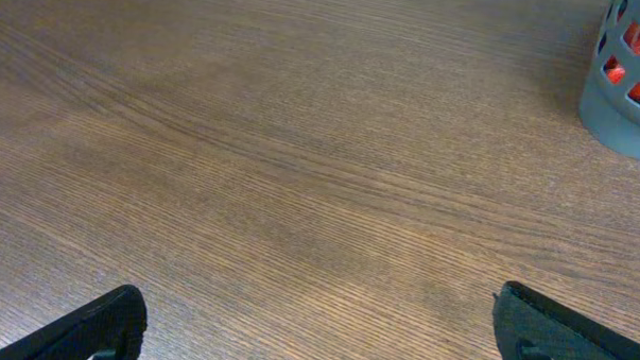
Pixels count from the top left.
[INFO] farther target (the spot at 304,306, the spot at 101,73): The spot at 101,73
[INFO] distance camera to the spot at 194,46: 13.3 inches
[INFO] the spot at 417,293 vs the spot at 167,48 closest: The spot at 417,293
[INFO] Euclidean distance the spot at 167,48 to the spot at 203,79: 2.5 inches
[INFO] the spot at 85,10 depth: 15.3 inches
